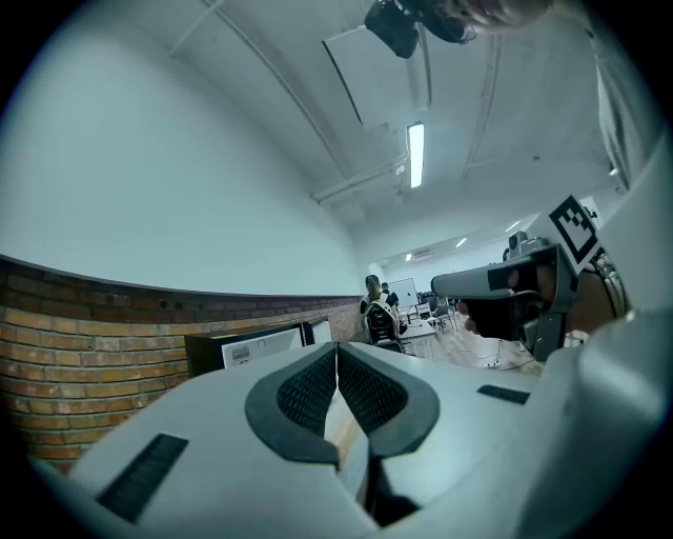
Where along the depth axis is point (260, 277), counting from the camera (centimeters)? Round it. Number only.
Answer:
94
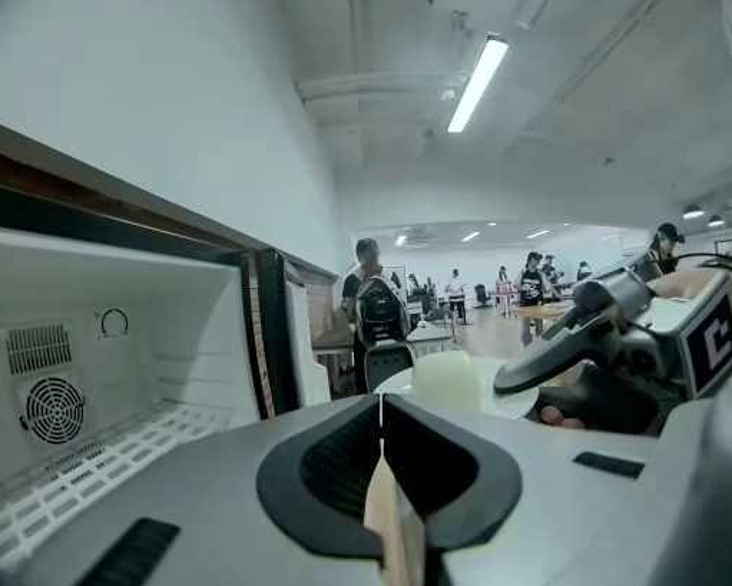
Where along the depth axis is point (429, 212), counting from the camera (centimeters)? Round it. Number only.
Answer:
291
